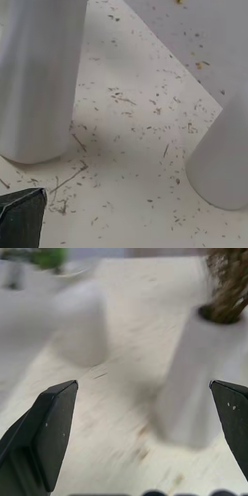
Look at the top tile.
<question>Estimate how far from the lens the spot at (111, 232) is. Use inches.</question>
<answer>11.8 inches</answer>
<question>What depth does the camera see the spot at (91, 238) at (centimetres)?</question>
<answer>28.9 centimetres</answer>
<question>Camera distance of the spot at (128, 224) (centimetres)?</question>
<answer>31.1 centimetres</answer>
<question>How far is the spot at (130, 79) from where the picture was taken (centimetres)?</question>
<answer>45.1 centimetres</answer>
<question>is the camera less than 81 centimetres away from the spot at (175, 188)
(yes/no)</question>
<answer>Yes</answer>
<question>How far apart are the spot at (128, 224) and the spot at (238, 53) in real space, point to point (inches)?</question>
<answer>15.2 inches</answer>
